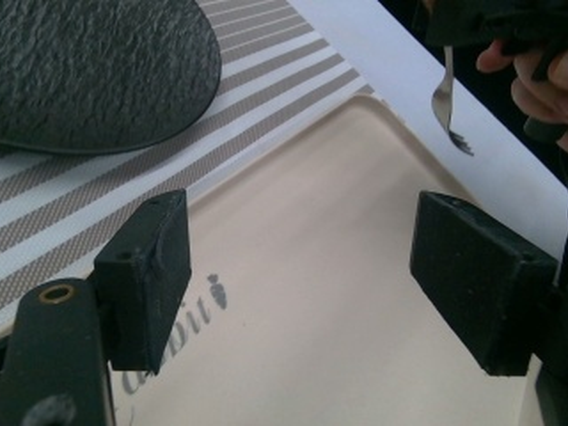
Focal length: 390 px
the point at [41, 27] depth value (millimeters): 230
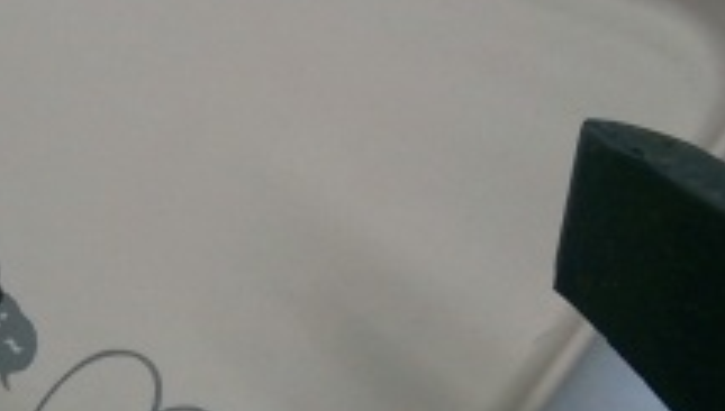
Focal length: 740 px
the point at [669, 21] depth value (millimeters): 201
